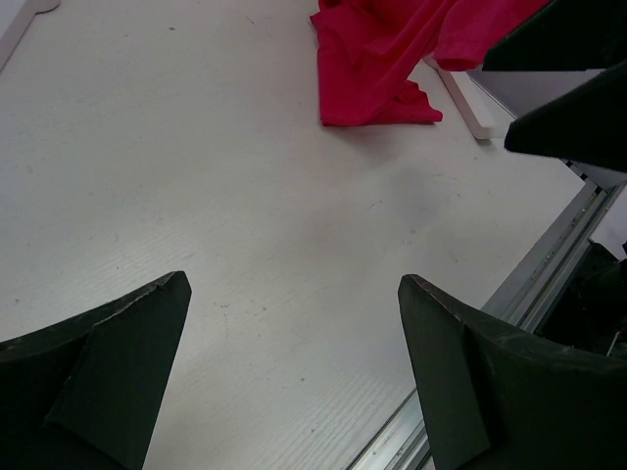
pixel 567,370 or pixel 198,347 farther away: Pixel 198,347
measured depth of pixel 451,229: 17 inches
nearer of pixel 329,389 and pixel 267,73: Pixel 329,389
